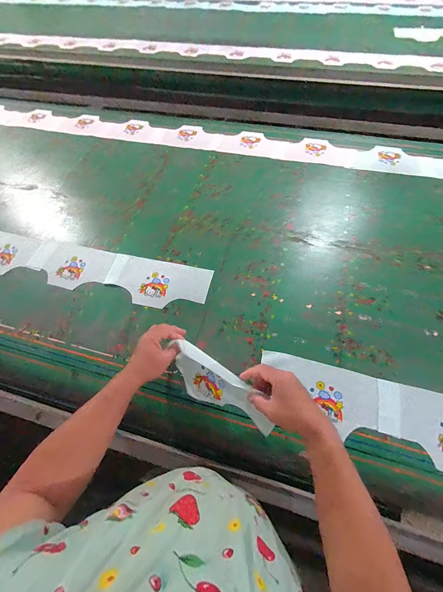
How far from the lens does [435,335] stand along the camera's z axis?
0.630 m

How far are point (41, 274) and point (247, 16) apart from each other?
2074 millimetres

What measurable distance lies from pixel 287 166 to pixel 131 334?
31.44 inches

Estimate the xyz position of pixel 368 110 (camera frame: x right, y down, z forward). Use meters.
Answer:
(0.708, -0.891, 1.240)

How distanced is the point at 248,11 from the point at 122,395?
234.3 centimetres

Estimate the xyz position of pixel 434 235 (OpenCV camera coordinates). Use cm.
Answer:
(65.5, -18.5, 79.3)

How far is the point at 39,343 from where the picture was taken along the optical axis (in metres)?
0.679

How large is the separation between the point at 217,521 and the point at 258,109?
1.627 metres

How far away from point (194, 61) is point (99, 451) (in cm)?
182.9

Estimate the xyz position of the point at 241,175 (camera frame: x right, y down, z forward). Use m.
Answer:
(0.073, -0.438, 0.939)

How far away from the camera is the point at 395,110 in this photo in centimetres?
119.4

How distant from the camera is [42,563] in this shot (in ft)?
0.747

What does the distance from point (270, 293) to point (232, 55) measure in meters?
1.463

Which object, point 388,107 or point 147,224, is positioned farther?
point 388,107

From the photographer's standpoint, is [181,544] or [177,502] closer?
[181,544]

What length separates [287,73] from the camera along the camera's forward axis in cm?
136.2

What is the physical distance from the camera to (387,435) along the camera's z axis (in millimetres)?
541

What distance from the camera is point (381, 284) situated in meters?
0.698

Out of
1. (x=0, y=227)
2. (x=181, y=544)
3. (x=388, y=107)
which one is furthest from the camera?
(x=388, y=107)

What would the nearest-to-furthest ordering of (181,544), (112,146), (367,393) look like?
(181,544) → (367,393) → (112,146)

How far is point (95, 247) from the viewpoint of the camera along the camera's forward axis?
0.813m

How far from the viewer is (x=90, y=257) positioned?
79.6 centimetres

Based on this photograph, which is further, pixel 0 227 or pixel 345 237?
pixel 0 227
